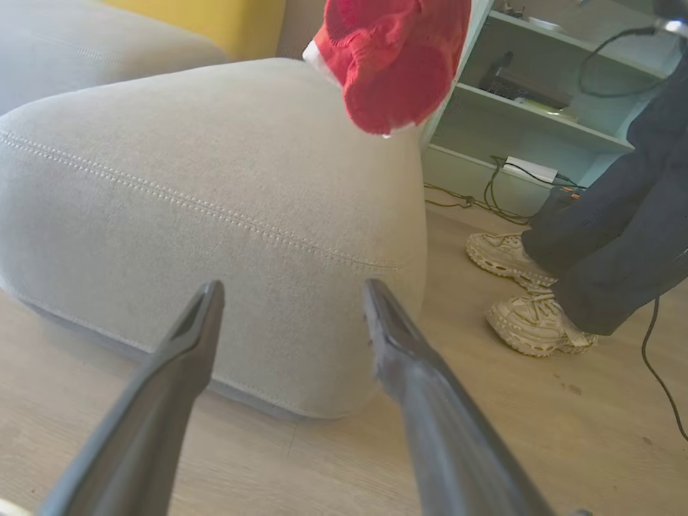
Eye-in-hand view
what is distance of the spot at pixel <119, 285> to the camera 14.9 inches
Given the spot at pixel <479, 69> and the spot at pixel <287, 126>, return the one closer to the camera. the spot at pixel <287, 126>
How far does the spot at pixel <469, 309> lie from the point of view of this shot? 38.0 inches
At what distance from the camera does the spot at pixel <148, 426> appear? 2.5 inches
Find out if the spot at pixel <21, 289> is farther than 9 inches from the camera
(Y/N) Y
